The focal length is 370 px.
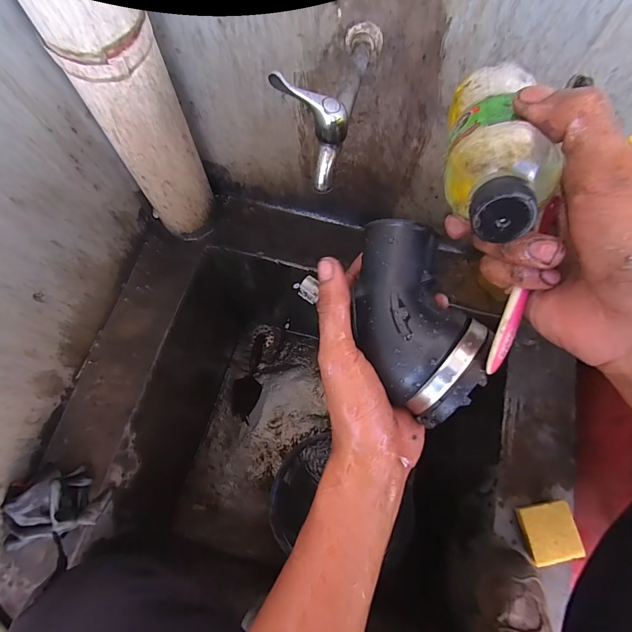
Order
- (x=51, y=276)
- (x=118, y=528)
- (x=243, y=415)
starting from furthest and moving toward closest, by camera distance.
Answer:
(x=243, y=415) > (x=118, y=528) > (x=51, y=276)

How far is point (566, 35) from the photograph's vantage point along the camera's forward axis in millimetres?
359

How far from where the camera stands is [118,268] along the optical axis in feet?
2.154

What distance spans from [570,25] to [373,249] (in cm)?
31.5

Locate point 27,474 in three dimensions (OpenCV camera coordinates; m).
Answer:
(-0.431, 0.236, 0.556)

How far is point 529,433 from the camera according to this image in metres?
0.619

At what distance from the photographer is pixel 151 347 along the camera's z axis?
25.51 inches

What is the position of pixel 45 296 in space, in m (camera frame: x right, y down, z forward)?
(-0.375, -0.028, 0.515)

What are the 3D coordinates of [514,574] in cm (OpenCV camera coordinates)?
(27.5, 35.7, 51.6)

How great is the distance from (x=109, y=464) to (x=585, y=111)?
0.699 metres

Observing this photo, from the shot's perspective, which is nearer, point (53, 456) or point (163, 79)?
point (163, 79)

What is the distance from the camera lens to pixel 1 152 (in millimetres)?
404

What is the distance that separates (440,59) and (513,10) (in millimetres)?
76

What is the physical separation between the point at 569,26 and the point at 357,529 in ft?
1.562

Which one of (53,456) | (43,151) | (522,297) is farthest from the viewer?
(53,456)

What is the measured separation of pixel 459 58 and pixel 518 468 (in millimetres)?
593

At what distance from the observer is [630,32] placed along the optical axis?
344 mm

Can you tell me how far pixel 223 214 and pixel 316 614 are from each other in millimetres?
669

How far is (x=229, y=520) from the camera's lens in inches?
38.10

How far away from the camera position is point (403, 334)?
0.793 feet

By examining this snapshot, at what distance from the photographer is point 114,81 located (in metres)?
0.408

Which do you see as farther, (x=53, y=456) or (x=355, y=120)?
(x=53, y=456)

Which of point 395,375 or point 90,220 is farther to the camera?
point 90,220
